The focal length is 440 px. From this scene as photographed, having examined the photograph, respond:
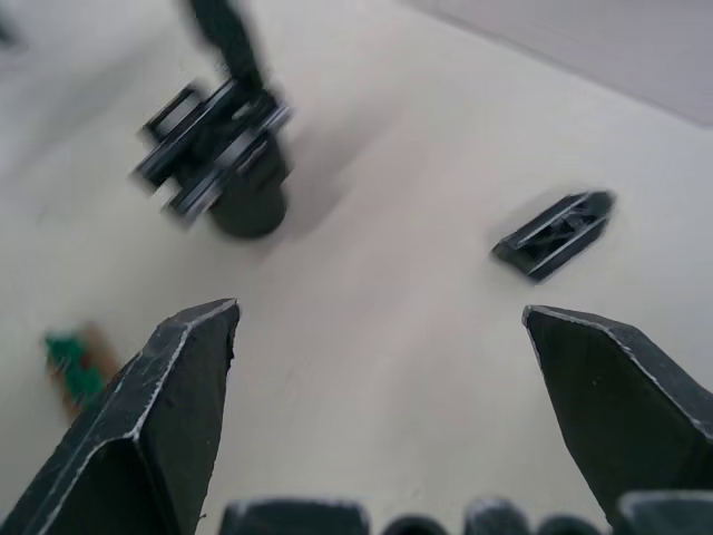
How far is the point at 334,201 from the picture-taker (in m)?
0.25

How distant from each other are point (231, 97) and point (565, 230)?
0.17 m

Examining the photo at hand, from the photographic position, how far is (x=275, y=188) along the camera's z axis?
0.22m

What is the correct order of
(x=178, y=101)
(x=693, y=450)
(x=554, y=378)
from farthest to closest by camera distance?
(x=178, y=101) > (x=554, y=378) > (x=693, y=450)

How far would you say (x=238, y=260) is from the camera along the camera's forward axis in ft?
0.78

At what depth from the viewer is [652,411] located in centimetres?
6.4

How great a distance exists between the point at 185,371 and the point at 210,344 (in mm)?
11

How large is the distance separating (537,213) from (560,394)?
0.16 meters

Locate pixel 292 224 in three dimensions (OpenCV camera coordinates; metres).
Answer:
(-0.038, -0.021, 0.244)

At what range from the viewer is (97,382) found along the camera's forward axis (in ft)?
0.66

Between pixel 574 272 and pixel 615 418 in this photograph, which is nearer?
pixel 615 418

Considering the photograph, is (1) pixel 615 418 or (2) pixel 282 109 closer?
(1) pixel 615 418

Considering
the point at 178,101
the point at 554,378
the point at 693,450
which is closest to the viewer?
the point at 693,450

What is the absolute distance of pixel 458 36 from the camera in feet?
0.96

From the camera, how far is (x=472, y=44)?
0.946ft

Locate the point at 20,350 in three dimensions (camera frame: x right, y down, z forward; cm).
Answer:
(-17.8, 4.6, 22.7)

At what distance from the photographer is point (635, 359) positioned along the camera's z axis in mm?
68

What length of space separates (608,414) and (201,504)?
69 millimetres

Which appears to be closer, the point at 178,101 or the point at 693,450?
the point at 693,450

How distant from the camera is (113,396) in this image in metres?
0.06

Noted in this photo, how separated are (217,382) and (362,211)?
171 millimetres

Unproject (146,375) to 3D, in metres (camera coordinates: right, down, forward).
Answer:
(-0.031, 0.016, 0.063)
